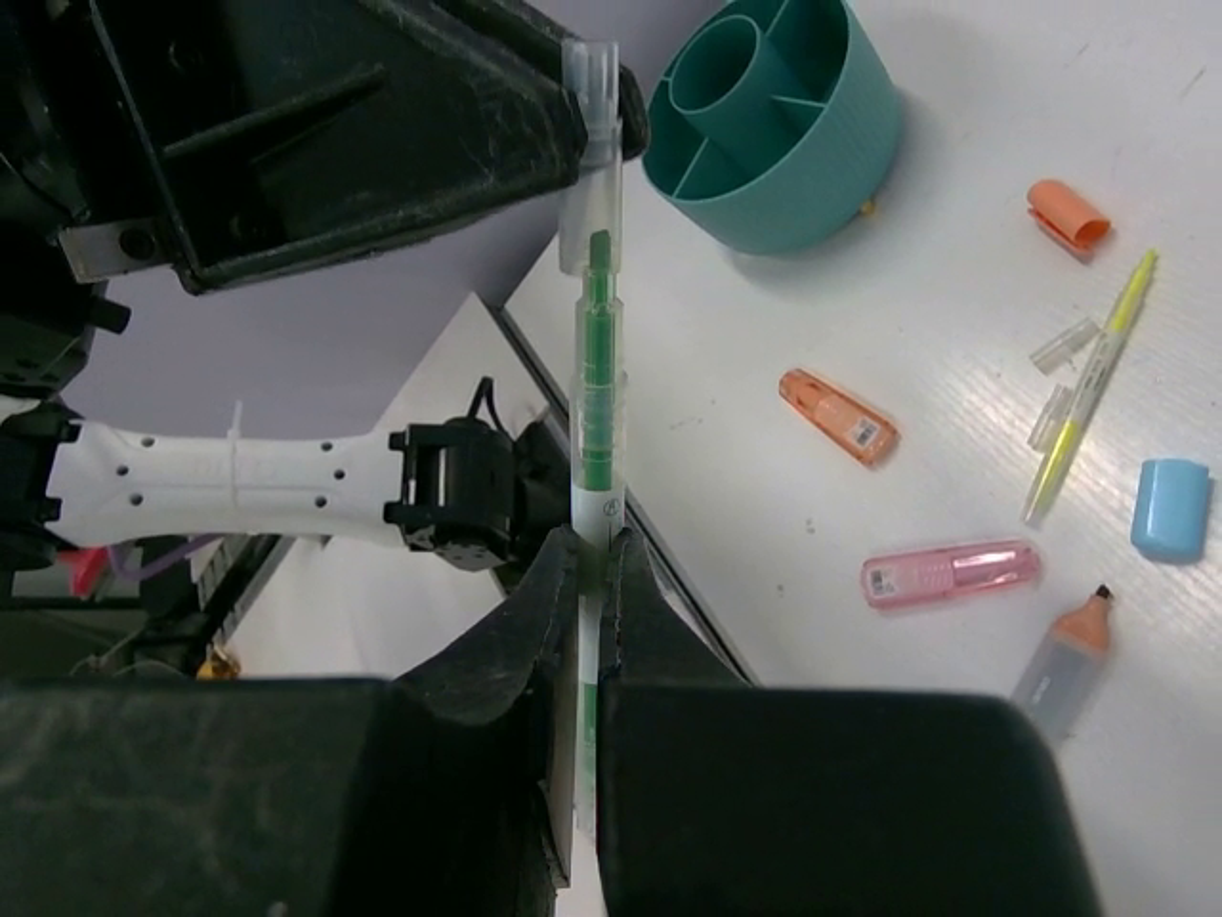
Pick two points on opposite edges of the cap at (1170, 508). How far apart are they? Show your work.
Real span ≈ 4.4 cm
Edge pixels: (1164, 560), (1177, 459)
Span in pixels = √((1177 − 1164)² + (560 − 459)²) = 102 px
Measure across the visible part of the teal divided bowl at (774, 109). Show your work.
Real span ≈ 14.3 cm
Edge pixels: (691, 37), (860, 206)
Span in pixels = √((860 − 691)² + (206 − 37)²) = 239 px
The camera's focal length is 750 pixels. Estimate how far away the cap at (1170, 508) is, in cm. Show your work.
Depth = focal length × real span ÷ span in pixels = 750 × 4.4 ÷ 102 = 32.4 cm
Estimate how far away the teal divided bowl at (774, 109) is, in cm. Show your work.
Depth = focal length × real span ÷ span in pixels = 750 × 14.3 ÷ 239 = 44.9 cm
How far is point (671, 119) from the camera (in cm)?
49.6
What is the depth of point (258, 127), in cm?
13.0
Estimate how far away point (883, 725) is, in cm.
3.2
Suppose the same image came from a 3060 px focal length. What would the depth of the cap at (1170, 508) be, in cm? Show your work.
Depth = focal length × real span ÷ span in pixels = 3060 × 4.4 ÷ 102 = 132.0 cm
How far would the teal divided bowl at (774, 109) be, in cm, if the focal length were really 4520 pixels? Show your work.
Depth = focal length × real span ÷ span in pixels = 4520 × 14.3 ÷ 239 = 270.4 cm
